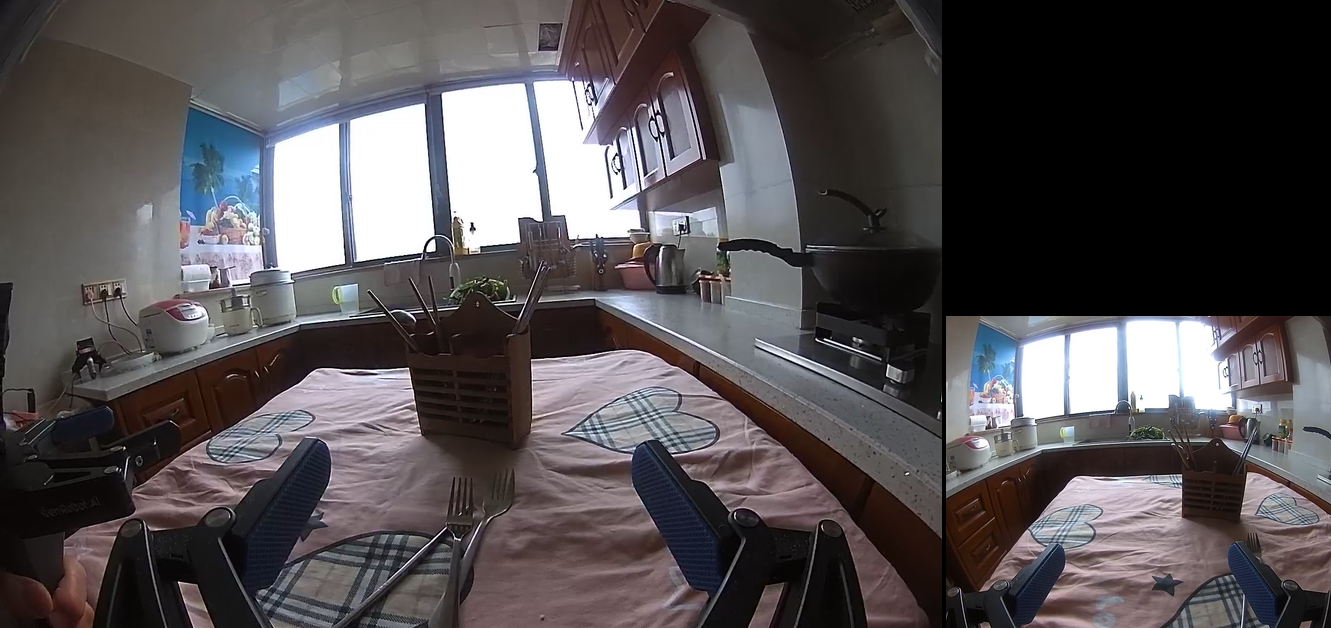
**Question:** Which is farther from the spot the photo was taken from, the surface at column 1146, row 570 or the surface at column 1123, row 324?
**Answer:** the surface at column 1123, row 324

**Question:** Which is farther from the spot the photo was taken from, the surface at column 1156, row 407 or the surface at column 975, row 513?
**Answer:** the surface at column 1156, row 407

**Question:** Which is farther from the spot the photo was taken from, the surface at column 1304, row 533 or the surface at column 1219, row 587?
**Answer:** the surface at column 1304, row 533

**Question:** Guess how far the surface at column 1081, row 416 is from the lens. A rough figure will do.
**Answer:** around 200 cm

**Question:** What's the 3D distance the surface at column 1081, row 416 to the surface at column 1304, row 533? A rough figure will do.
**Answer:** around 208 cm

